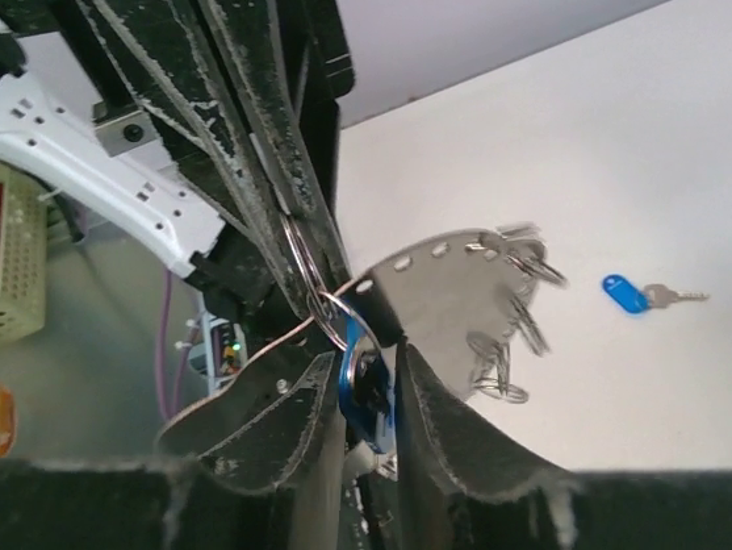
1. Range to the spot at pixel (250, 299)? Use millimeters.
493 millimeters
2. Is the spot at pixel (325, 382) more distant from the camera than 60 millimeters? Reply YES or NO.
YES
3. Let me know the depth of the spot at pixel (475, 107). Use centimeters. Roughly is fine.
71 centimeters
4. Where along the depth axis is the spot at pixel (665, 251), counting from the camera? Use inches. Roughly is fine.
21 inches
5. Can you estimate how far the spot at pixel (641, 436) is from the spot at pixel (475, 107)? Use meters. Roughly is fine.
0.44 meters
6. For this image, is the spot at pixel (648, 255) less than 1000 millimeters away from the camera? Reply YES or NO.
YES
